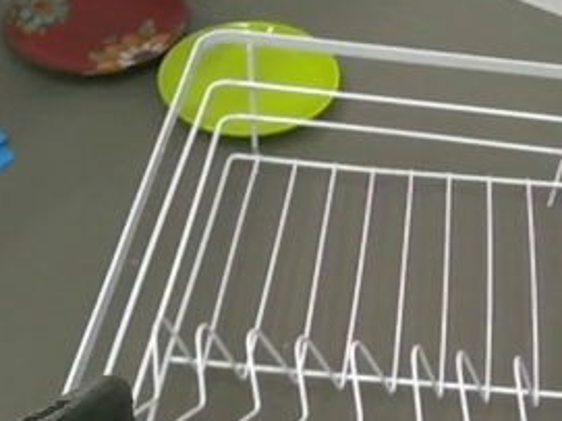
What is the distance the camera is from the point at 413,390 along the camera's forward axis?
20.11 inches

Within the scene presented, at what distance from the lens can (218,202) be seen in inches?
24.88

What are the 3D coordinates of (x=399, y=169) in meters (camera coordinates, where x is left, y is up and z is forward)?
(-0.096, 0.033, 0.653)

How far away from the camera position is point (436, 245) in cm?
59.6

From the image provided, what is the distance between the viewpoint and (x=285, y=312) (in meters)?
0.558

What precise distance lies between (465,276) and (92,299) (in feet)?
0.854

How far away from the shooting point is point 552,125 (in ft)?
2.257

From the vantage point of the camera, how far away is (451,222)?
2.004ft

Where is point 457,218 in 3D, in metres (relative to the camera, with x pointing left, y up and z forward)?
(-0.135, -0.006, 0.614)

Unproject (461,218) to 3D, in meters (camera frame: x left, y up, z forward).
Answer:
(-0.139, -0.006, 0.614)

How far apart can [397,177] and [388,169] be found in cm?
1.2

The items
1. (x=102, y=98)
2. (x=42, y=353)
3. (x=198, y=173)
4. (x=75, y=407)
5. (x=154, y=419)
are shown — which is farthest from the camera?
(x=102, y=98)

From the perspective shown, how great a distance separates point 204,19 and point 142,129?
160mm

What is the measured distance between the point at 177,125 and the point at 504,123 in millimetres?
276

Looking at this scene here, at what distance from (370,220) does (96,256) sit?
19.9 cm

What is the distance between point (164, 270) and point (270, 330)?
0.092m

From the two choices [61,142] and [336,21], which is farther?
[336,21]

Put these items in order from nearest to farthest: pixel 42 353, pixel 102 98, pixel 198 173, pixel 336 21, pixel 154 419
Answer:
pixel 154 419, pixel 42 353, pixel 198 173, pixel 102 98, pixel 336 21

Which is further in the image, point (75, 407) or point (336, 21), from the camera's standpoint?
point (336, 21)

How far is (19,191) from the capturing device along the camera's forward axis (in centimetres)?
64.8

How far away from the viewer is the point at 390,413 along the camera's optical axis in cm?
50.1

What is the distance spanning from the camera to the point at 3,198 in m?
0.644

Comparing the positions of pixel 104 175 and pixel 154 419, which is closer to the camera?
pixel 154 419
